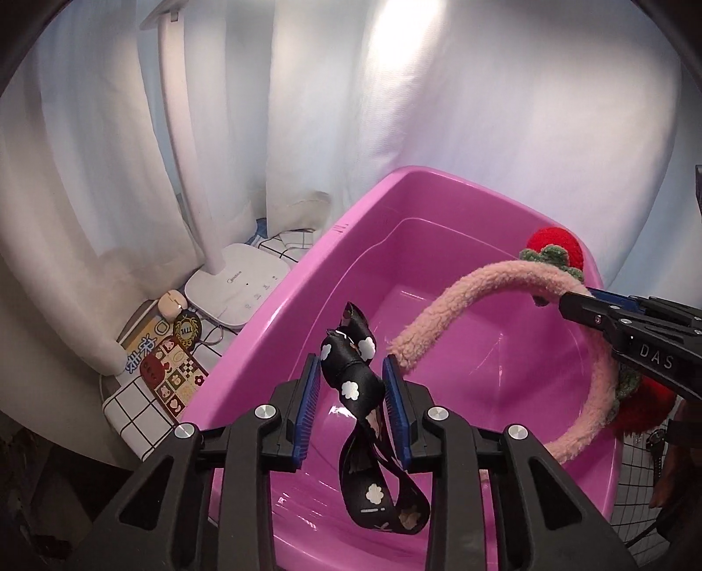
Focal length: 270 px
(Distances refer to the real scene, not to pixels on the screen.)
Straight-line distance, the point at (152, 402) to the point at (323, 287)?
roughly 286 millimeters
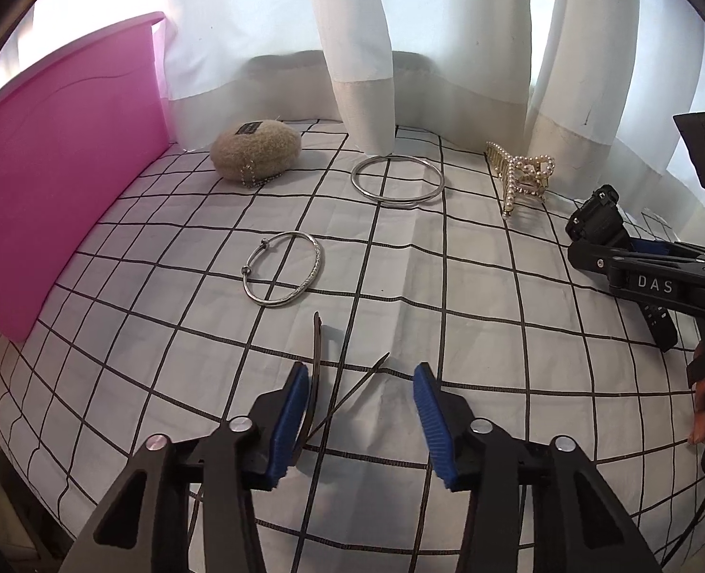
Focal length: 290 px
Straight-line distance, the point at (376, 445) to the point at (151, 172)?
roughly 345 millimeters
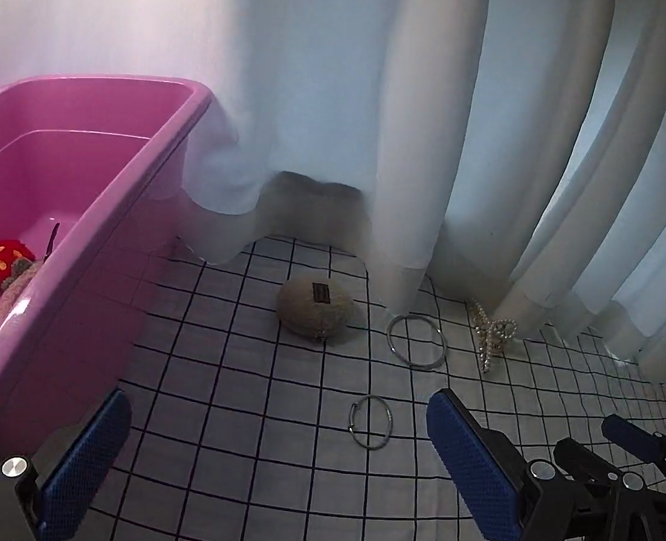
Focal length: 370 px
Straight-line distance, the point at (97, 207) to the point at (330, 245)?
roughly 350 millimeters
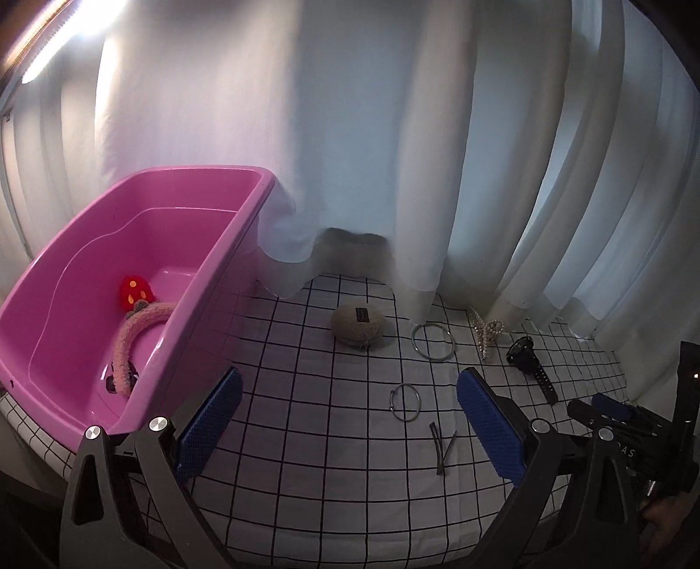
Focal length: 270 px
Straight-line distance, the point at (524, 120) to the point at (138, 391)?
roughly 444 millimeters
